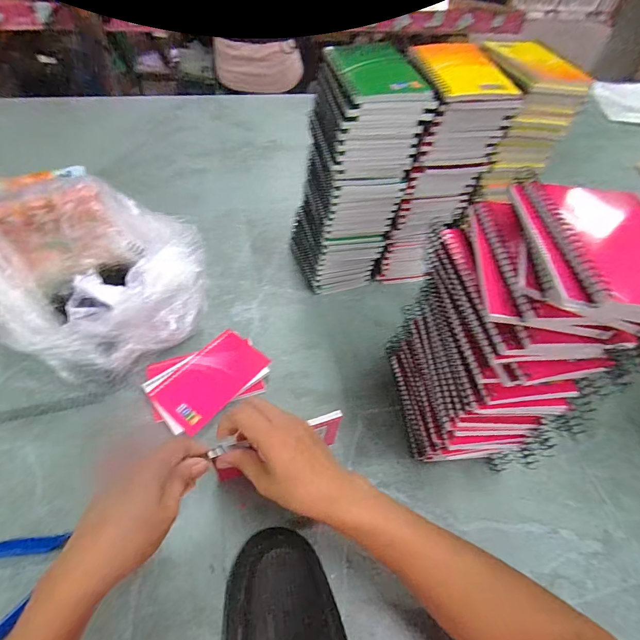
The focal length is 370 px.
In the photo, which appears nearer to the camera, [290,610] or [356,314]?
[290,610]

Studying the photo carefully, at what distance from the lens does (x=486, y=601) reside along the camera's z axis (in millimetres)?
269

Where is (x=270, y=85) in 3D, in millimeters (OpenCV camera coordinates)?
(-207, -985, 1570)

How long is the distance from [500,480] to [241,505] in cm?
28.5

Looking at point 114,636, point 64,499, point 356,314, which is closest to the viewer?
point 114,636

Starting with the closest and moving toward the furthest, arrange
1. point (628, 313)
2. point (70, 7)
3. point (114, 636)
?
point (628, 313), point (114, 636), point (70, 7)

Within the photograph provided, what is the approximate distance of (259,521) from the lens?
382 millimetres

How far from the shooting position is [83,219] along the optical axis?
0.518 metres

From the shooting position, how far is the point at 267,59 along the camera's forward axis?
1513mm

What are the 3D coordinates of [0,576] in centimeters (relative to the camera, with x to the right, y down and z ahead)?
(-29.6, 23.7, 34.6)

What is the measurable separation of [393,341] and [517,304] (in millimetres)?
234

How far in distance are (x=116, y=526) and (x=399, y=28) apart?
89.92 inches

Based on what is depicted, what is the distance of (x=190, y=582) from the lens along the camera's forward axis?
34.3cm

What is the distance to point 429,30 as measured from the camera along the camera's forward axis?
2004mm

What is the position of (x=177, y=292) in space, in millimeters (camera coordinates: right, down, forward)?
(-175, -33, 458)

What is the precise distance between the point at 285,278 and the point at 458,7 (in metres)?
2.250

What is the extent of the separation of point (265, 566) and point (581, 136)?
1.321m

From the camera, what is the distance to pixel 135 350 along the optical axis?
0.444m

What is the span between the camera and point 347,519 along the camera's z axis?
292mm

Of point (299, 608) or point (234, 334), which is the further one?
point (234, 334)

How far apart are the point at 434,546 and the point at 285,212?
576mm

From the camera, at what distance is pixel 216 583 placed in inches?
13.61

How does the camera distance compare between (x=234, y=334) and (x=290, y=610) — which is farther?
(x=234, y=334)
